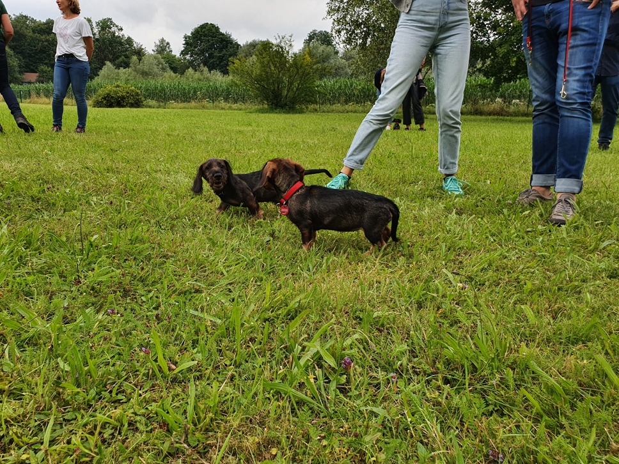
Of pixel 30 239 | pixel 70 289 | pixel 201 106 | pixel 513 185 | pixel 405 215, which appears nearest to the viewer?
pixel 70 289

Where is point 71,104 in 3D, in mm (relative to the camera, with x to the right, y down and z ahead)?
(-15161, -8120, 26516)

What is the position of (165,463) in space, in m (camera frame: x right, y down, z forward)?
(-0.46, 0.75, 1.35)

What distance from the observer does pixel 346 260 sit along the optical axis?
2809 mm

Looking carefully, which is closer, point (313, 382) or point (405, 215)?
point (313, 382)

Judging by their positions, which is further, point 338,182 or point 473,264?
point 338,182

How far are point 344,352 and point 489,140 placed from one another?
28.8 feet

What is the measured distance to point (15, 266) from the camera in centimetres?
239

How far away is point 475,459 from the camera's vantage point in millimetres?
1334

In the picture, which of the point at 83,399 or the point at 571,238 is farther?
the point at 571,238

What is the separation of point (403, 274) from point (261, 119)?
47.9 ft

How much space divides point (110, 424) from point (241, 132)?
902 centimetres

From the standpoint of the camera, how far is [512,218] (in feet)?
11.5

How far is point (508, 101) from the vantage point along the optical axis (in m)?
26.0

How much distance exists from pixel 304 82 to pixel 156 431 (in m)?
24.4

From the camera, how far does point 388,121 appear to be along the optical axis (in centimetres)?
409

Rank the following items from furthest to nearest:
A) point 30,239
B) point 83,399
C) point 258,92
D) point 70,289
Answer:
point 258,92 → point 30,239 → point 70,289 → point 83,399

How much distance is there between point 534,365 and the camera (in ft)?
5.50

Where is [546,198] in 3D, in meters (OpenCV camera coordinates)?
(2.18, -0.31, 3.83)

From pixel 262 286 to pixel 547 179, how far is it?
2948mm

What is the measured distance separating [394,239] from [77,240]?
220 centimetres

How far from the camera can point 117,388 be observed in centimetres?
163

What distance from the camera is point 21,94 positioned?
33344mm
